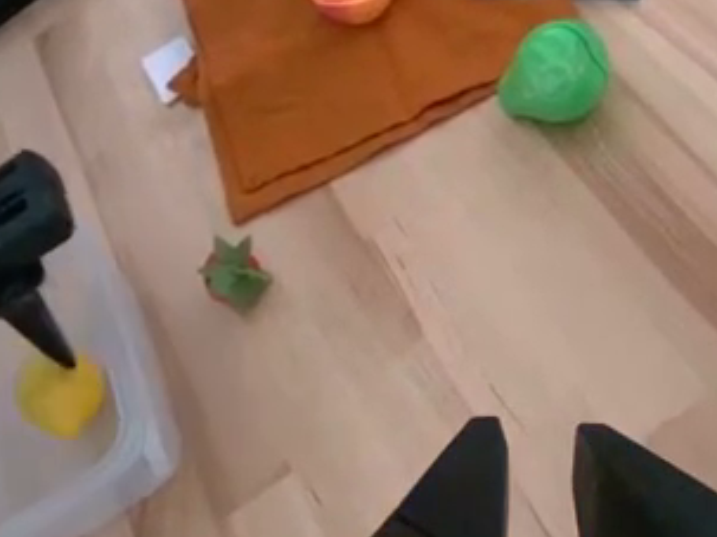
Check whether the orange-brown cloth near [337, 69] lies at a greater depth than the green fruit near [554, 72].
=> yes
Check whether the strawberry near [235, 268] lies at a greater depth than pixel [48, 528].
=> yes
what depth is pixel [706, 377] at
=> 323 mm
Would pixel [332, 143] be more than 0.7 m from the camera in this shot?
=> no
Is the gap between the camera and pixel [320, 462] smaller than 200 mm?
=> no
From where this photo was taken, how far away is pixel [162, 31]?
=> 592 mm
